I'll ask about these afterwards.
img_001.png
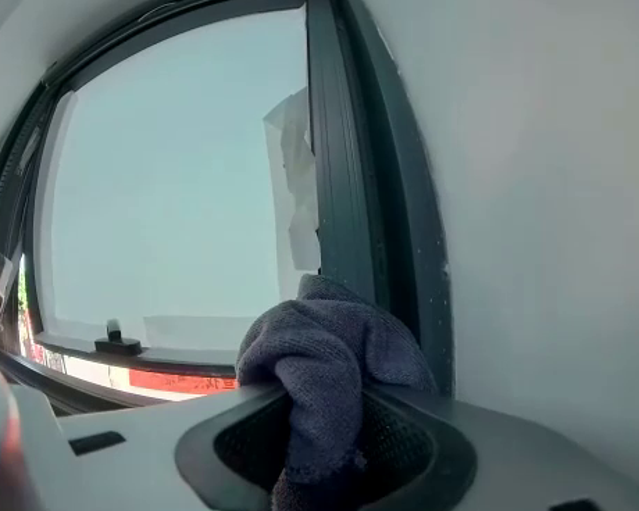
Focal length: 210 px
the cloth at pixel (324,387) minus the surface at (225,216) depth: -9.6 inches
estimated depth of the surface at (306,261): 9.8 inches
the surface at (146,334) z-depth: 12.4 inches
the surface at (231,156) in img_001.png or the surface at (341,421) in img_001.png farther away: The surface at (231,156) in img_001.png
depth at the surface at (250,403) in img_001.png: 2.4 inches
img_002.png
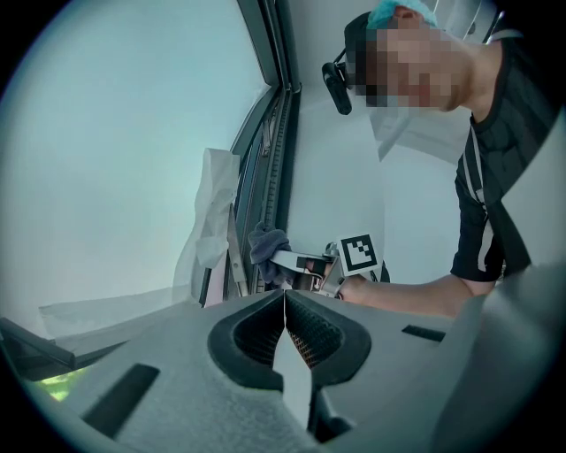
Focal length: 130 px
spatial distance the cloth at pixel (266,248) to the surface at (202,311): 7.1 inches
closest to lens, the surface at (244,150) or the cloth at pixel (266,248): The cloth at pixel (266,248)
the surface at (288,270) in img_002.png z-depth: 9.6 inches
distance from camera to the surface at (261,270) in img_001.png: 12.4 inches
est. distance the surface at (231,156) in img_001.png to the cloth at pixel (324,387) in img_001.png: 14.3 inches
